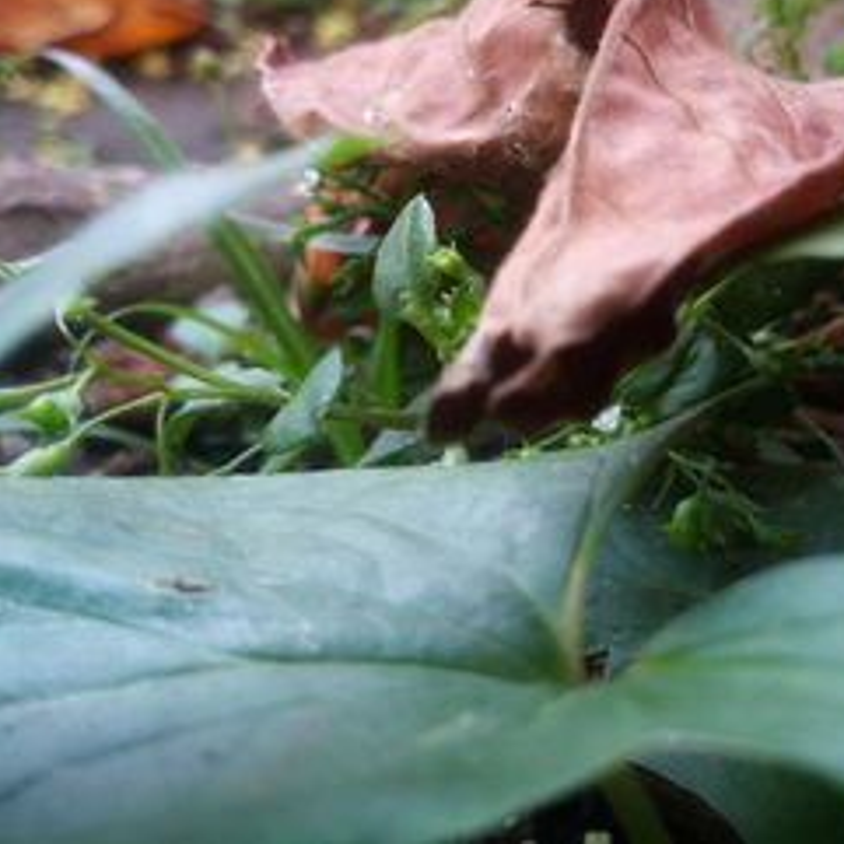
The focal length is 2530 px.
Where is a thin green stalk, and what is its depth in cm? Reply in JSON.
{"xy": [222, 229], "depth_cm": 33.5}
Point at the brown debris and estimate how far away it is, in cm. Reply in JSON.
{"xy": [611, 148], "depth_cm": 24.8}
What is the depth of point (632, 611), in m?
0.257
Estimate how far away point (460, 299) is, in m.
0.273
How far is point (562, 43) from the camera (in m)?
0.289
